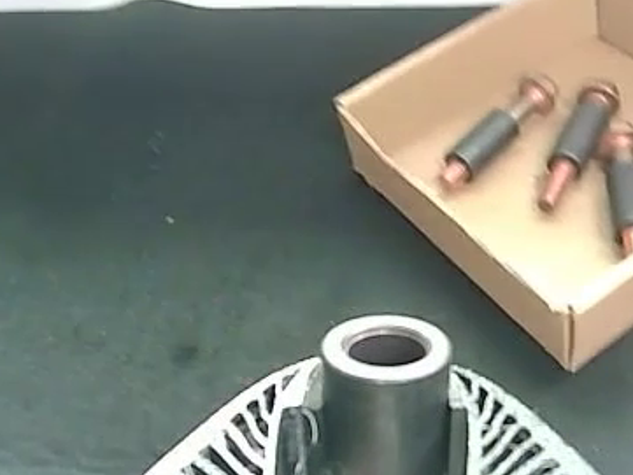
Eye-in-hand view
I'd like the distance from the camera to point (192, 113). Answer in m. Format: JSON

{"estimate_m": 0.445}

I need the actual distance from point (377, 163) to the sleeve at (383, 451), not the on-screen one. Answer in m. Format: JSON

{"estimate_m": 0.235}

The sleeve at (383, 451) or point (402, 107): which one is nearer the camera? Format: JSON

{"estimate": "sleeve at (383, 451)"}

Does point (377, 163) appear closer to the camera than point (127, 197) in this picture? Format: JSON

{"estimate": true}

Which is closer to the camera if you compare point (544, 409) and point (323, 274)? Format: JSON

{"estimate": "point (544, 409)"}

